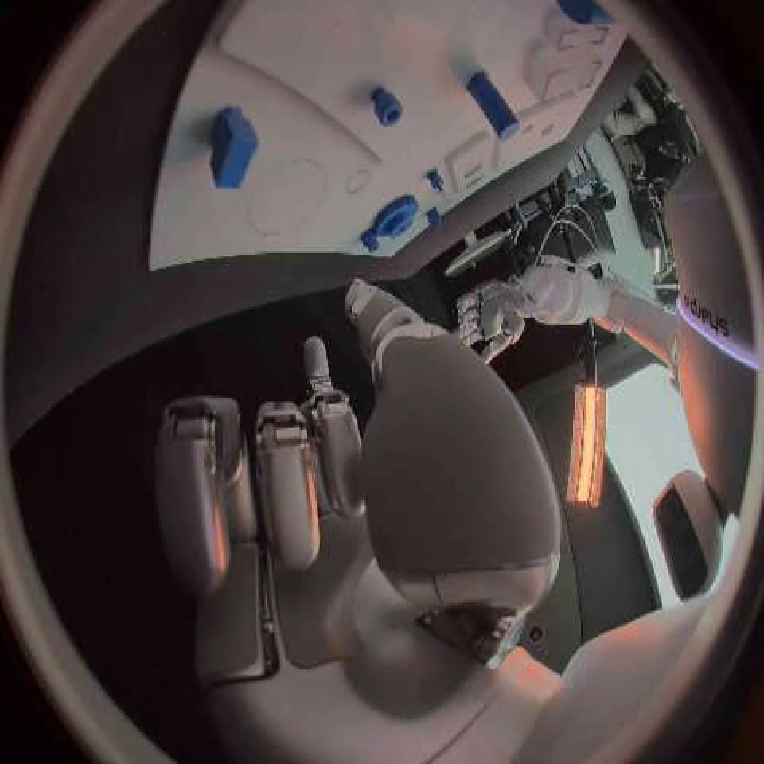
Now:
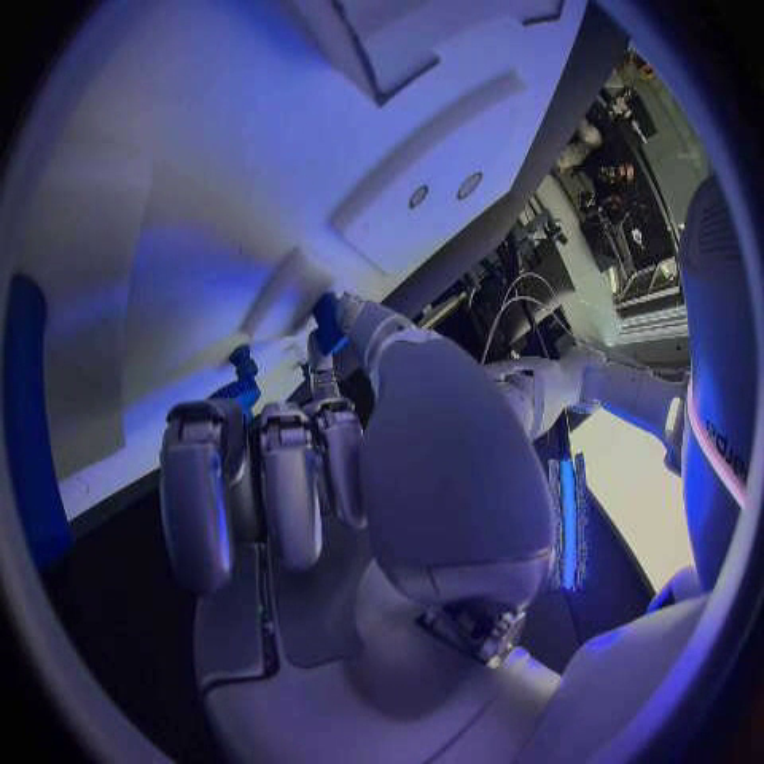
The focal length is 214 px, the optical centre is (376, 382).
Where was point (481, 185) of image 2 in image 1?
[549, 132]
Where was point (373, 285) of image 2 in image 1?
[485, 172]
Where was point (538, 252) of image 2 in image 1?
[584, 207]
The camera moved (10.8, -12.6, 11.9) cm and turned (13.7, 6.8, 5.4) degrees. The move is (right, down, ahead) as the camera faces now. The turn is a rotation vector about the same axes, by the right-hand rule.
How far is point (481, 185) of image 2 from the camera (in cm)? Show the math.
In image 1: (549, 132)
Lens distortion: too large to triangulate
Depth by eye ≈ 12.2 cm
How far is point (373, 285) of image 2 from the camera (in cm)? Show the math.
In image 1: (485, 172)
Lens distortion: too large to triangulate
Depth by eye ≈ 18.0 cm
